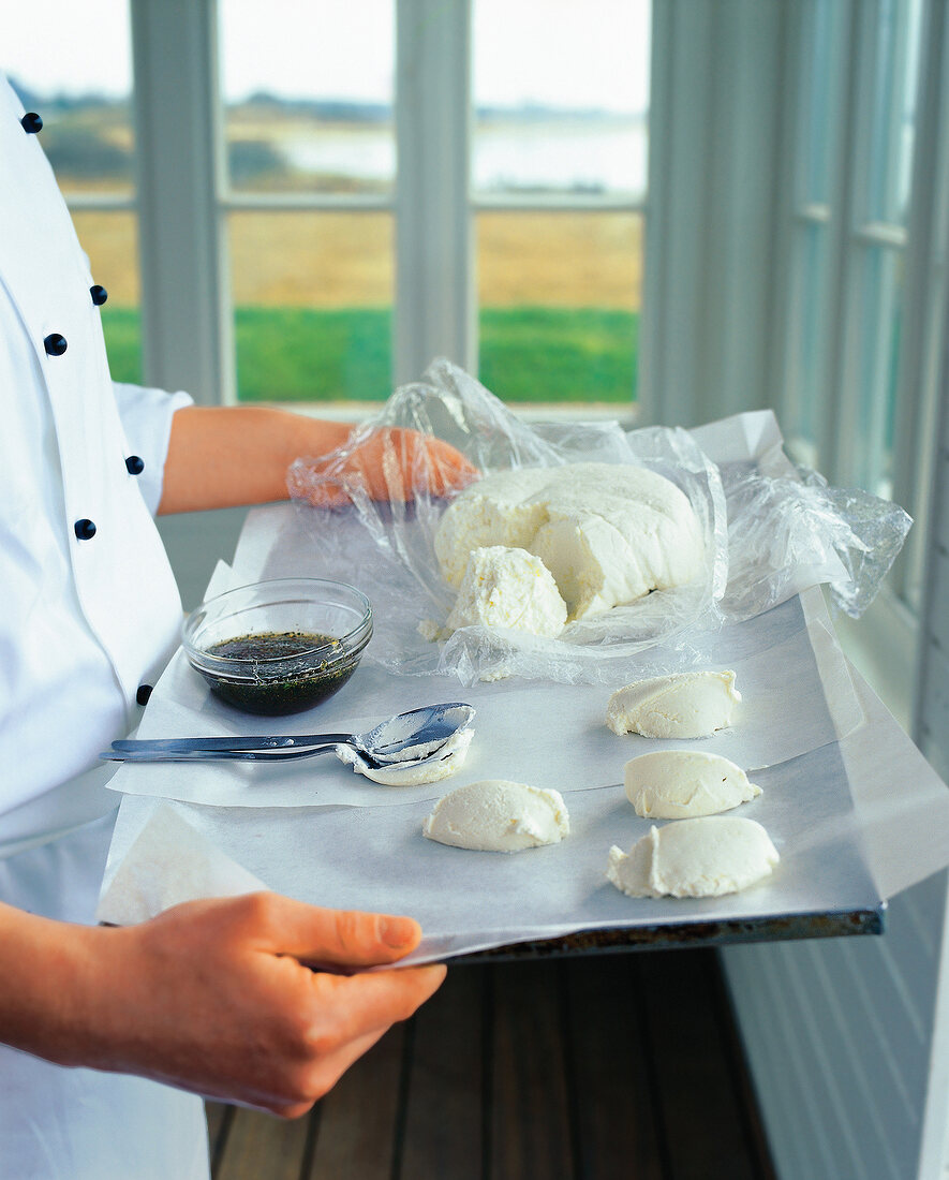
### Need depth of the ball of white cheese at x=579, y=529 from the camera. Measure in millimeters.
1003 millimeters

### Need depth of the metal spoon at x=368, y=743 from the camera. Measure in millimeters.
874 millimeters

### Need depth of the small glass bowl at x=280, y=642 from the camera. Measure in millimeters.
961 millimeters

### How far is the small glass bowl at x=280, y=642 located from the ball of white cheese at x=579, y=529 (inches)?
7.1 inches

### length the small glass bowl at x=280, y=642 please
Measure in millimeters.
100 millimeters

